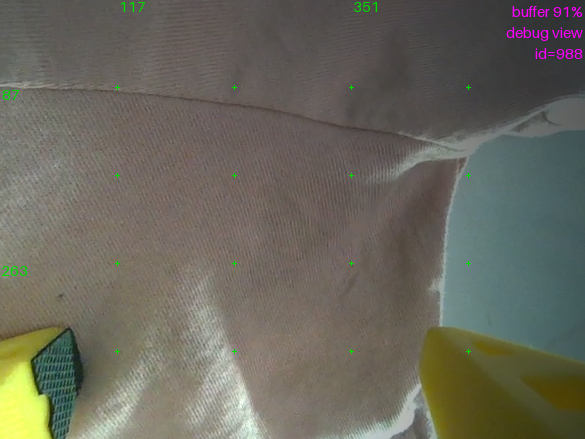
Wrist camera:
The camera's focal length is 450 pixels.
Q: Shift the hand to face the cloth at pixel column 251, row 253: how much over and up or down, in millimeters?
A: right: 1 millimeter, up: 13 millimeters
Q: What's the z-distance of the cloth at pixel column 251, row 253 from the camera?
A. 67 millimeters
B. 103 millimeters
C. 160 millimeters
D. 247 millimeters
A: B. 103 millimeters
